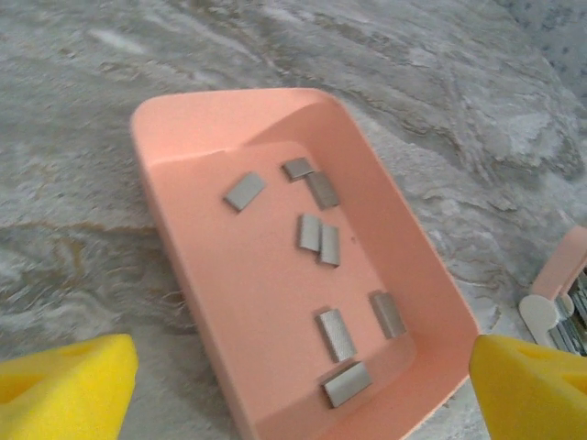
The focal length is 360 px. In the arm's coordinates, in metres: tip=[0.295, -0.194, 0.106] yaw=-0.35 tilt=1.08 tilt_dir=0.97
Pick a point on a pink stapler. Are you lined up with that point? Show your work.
Pink stapler: pixel (567, 276)
Where the gripper would land if it went straight down: (230, 392)
Error right in the picture: about 0.219 m
Error up in the picture: about 0.080 m
Picture right, in the arm's axes = (cos(yaw), sin(yaw)) = (cos(-0.35), sin(-0.35)) = (0.939, -0.343)
Picture up, in the arm's axes = (-sin(yaw), cos(yaw)) = (0.343, 0.939)
Move = error right * picture right + error up * picture up = 0.219 * (0.939, -0.343) + 0.080 * (0.343, 0.939) = (0.233, 0.000) m
Target = tip + move = (0.295, -0.194) + (0.233, 0.000) = (0.528, -0.194) m
Distance to move = sqrt(0.233^2 + 0.000^2) = 0.233 m
Lined up (within 0.02 m)? 0.233 >= 0.02, so no
